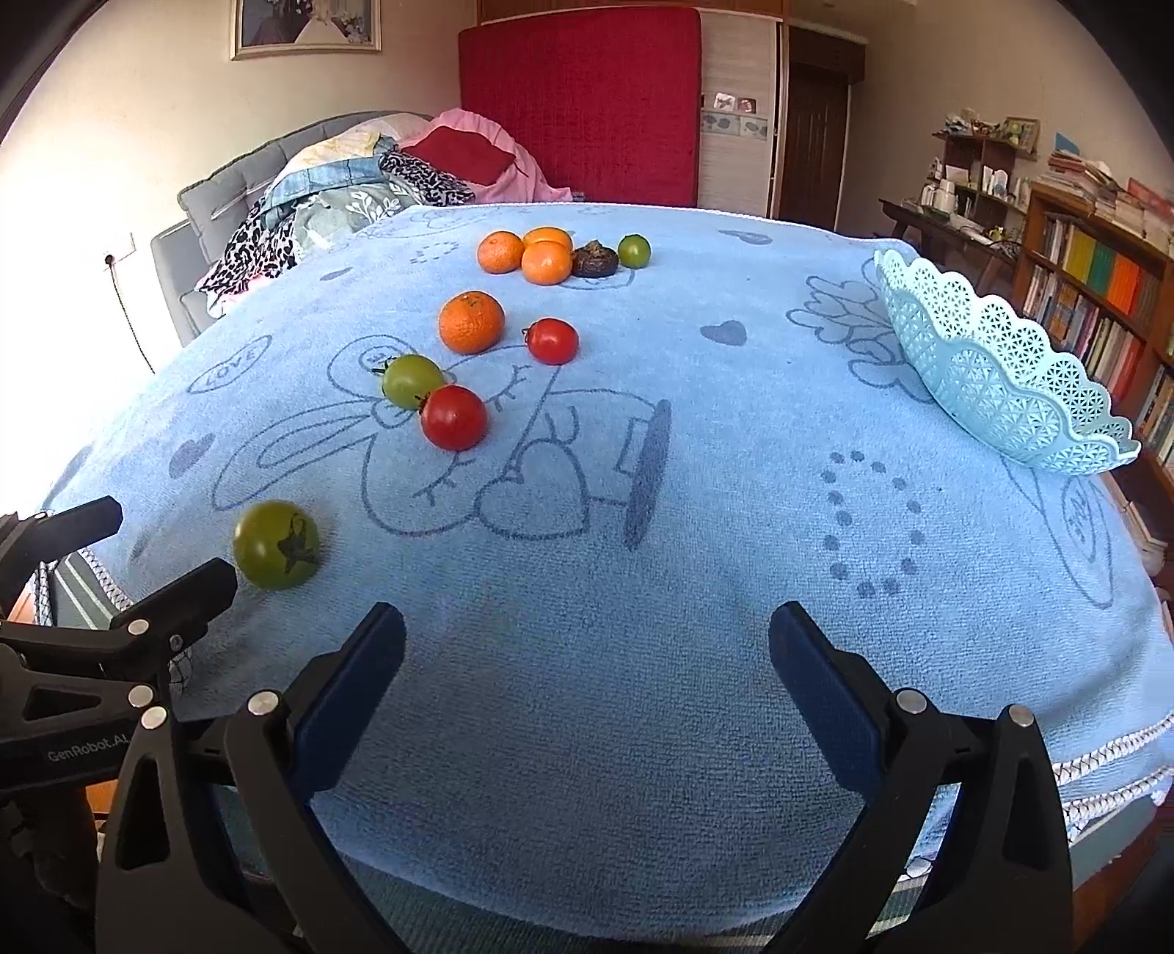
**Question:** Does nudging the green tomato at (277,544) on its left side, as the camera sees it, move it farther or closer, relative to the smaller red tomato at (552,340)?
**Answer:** closer

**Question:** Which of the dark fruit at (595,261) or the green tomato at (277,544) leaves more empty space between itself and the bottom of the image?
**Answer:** the dark fruit

